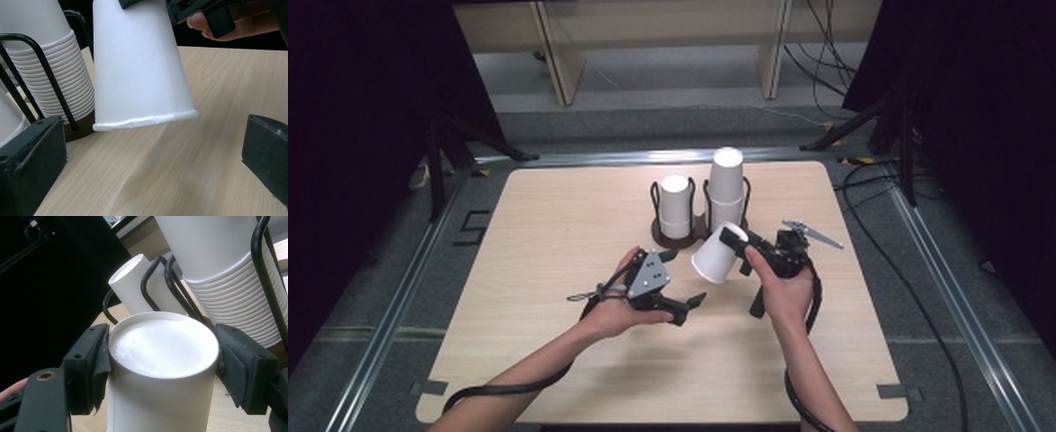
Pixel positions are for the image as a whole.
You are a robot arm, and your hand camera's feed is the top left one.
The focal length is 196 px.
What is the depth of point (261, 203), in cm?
14.8
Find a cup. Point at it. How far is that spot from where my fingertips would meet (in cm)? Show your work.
Where the fingertips would meet: pixel (155, 121), depth ≈ 11.4 cm
Cup: pixel (141, 68), depth ≈ 11.6 cm
Ahead = object depth − fingertip depth = 11.6 − 11.4 = 0.2 cm
Right of the fingertips ≈ -0.8 cm
Down from the fingertips ≈ -3.1 cm
Total distance = √(ahead² + right² + down²) = √(0.2² + (-0.8)² + (-3.1)²) = 3.2 cm
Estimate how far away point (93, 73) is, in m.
0.389
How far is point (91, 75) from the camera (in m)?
0.385
